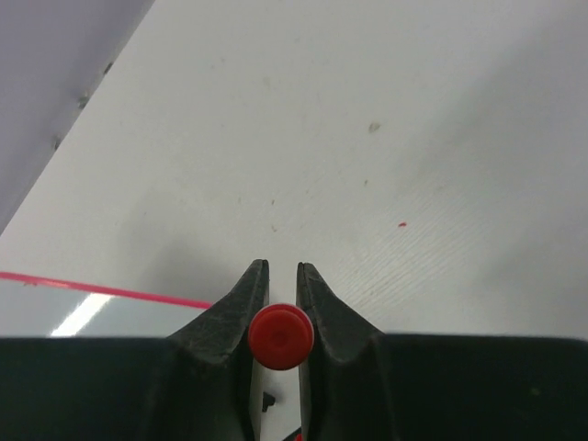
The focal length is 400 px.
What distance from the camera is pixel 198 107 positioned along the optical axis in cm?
49.9

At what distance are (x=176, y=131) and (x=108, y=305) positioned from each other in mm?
239

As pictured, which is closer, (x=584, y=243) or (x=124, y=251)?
(x=584, y=243)

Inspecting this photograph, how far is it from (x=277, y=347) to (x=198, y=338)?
1.7 centimetres

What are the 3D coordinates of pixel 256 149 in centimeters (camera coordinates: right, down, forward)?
(-4.2, -8.0, 44.7)

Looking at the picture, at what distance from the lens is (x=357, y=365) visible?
4.2 centimetres

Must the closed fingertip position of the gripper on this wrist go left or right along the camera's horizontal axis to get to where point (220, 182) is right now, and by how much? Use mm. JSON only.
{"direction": "left", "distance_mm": 82}

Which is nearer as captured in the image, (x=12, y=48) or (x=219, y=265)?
(x=219, y=265)

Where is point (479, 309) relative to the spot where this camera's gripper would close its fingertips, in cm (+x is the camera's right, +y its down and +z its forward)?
(15.4, 5.4, 17.3)

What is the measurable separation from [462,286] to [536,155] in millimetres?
117

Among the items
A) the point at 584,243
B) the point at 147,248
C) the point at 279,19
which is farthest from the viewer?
the point at 147,248

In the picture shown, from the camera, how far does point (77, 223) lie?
0.61 m

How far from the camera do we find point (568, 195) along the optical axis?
0.973 feet

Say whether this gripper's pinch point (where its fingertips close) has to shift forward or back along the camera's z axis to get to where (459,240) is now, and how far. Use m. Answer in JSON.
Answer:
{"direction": "forward", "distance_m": 0.184}

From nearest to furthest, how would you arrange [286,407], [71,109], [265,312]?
[265,312], [286,407], [71,109]

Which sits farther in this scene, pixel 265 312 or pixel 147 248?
pixel 147 248

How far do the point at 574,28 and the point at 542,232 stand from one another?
0.16 metres

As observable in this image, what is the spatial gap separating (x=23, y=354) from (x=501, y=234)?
13.46 inches

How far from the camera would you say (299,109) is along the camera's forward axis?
0.42 meters

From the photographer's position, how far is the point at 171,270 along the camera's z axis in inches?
19.76

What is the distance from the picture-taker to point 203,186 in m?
0.48

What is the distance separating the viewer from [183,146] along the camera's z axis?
50.8 centimetres

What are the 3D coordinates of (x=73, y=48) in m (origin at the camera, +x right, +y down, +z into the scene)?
(-0.337, -0.263, 0.599)

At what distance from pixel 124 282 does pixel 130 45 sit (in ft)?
1.13

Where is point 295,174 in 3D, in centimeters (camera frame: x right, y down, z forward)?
(0.1, -4.9, 42.0)

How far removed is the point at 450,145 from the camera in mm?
342

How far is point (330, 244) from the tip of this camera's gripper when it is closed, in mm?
247
